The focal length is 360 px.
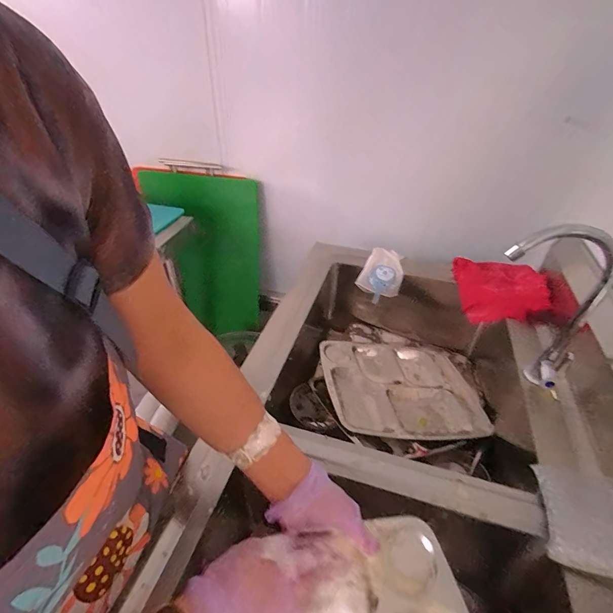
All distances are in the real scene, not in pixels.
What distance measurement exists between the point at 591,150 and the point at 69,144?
0.597 metres

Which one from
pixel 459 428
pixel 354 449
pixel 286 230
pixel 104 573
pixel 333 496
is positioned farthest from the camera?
pixel 286 230

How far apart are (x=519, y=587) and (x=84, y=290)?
63.7cm

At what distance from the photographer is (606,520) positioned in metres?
0.424

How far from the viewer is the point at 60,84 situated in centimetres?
18.2

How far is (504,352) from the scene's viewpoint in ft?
3.055

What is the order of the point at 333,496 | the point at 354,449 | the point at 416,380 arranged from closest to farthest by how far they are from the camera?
the point at 333,496 < the point at 354,449 < the point at 416,380

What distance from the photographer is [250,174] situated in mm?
1132

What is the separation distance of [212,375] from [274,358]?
280 mm

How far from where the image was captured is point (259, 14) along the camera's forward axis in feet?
2.990

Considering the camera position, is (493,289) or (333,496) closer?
(333,496)

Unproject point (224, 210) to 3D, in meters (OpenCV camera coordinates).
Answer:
(-0.274, -0.320, 1.191)

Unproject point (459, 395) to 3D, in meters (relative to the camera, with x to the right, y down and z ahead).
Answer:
(0.325, 0.189, 0.760)

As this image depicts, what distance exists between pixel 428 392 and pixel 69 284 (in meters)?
0.705

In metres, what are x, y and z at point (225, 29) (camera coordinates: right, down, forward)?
(-0.220, -0.749, 0.967)

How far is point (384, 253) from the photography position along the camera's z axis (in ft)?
2.933

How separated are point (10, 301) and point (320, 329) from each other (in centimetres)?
88.3

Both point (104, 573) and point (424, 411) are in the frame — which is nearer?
point (104, 573)

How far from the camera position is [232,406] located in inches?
14.15

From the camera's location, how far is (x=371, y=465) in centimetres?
49.7

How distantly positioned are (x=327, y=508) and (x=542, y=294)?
0.646 m

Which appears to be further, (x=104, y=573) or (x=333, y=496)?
(x=333, y=496)

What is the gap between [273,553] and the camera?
342mm
